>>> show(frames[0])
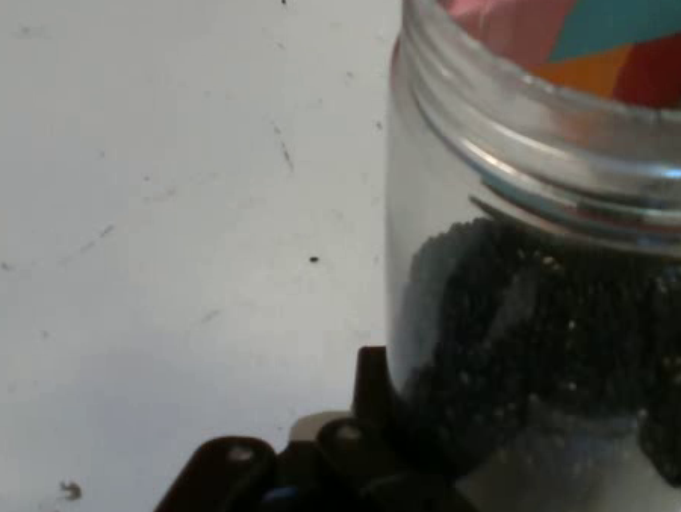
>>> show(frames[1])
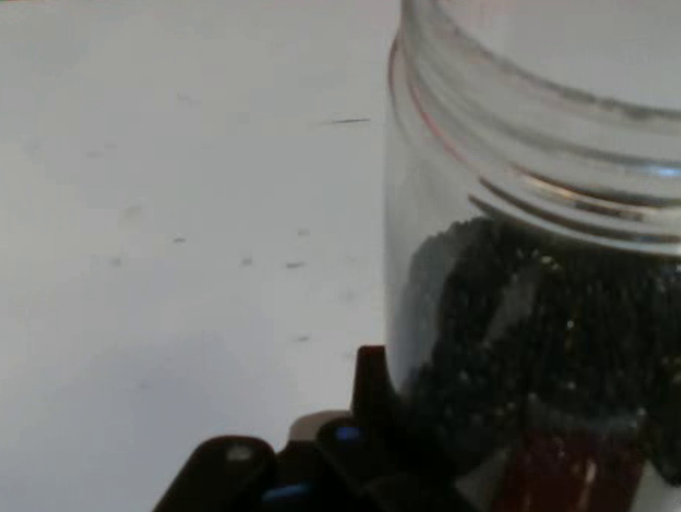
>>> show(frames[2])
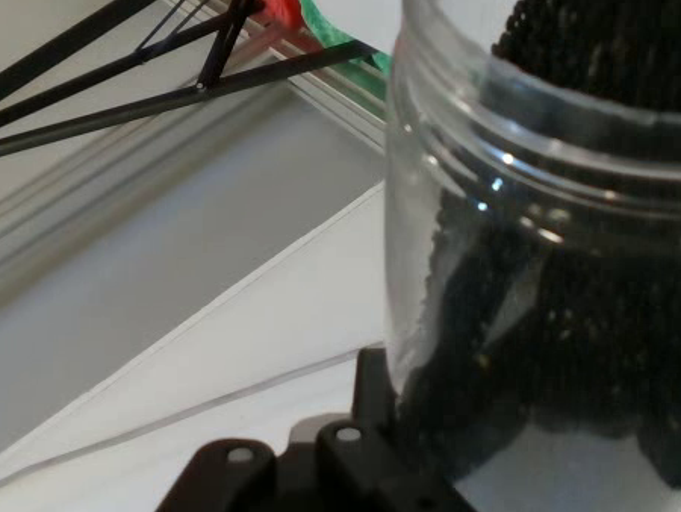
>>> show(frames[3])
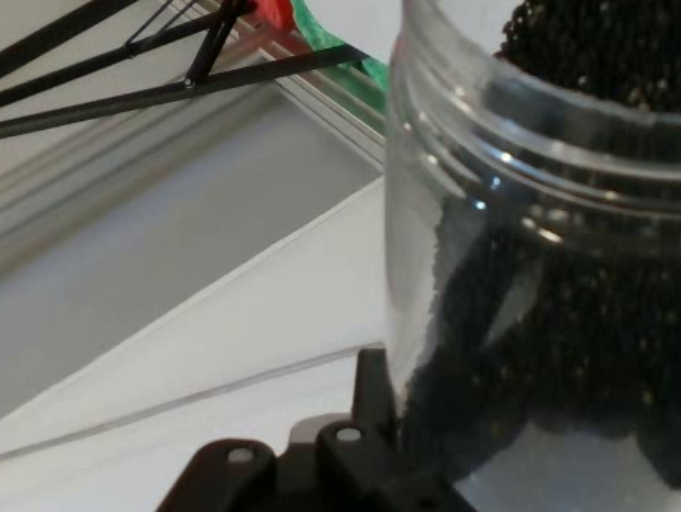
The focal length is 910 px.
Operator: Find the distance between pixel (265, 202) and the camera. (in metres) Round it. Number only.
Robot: 0.98
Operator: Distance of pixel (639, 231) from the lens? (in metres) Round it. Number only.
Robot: 0.11
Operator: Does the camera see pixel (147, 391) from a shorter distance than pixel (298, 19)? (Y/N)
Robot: Y
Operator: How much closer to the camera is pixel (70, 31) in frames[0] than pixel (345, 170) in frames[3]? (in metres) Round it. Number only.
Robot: 0.58
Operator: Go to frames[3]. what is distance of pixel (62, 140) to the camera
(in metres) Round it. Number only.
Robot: 1.05
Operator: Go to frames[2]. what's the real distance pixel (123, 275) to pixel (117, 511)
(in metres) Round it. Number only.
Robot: 0.29
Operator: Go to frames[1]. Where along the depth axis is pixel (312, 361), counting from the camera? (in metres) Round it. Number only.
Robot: 0.44
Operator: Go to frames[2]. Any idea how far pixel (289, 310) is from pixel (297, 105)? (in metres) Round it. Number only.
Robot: 0.34
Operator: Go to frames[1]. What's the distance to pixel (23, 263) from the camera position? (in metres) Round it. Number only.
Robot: 0.49
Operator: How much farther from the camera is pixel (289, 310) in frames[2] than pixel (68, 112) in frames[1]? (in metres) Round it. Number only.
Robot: 0.29
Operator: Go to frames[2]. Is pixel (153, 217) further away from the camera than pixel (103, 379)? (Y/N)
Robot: Y
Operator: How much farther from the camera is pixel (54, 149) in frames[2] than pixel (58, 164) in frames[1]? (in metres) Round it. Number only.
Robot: 0.53
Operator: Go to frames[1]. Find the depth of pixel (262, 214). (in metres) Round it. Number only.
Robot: 0.51
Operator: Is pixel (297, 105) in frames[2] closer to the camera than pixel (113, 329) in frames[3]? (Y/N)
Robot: N
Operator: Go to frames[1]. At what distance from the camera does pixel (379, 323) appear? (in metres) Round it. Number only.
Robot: 0.45
